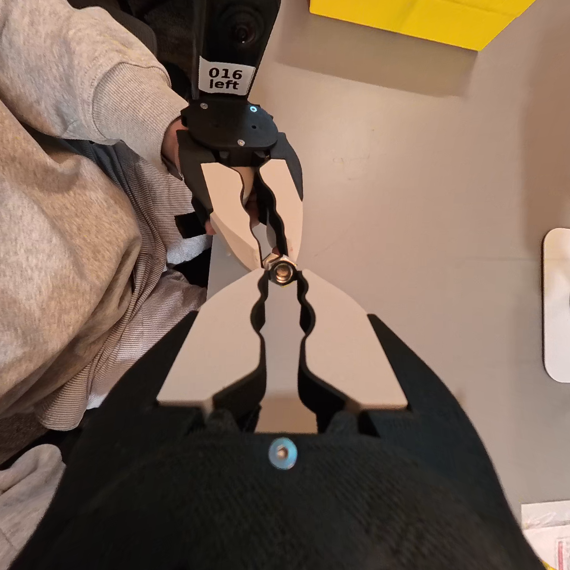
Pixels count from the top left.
In the depth comparison of the white base plate at column 558, row 303 and the surface at column 104, row 480, the closer one is the surface at column 104, row 480.
The nearer to the camera, of the surface at column 102, row 255 and the surface at column 447, row 262, is the surface at column 102, row 255.
The distance from the surface at column 464, row 433 to the surface at column 102, row 255 is 0.323 metres.
Comparing the surface at column 539, row 234 with the surface at column 464, row 433, the nearer to the camera is the surface at column 464, row 433.
The depth of the surface at column 522, row 95 is 0.378 metres.
The surface at column 463, row 181 appears at a camera distance of 0.356 metres.
